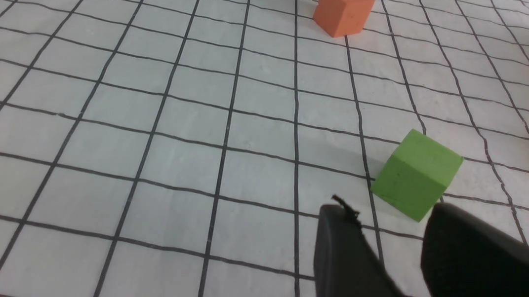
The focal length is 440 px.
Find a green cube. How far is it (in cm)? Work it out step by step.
Location: (418, 173)
Opposite edges: (395, 207), (438, 143)
Span in pixels = √((438 - 395)² + (207 - 143)²) = 77 px
Physical span ≈ 4.8 cm
Depth = focal length × physical span / span in pixels = 440 × 4.8 / 77 = 27.4 cm
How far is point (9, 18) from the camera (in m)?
0.365
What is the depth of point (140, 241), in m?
0.237
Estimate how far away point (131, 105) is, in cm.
31.3
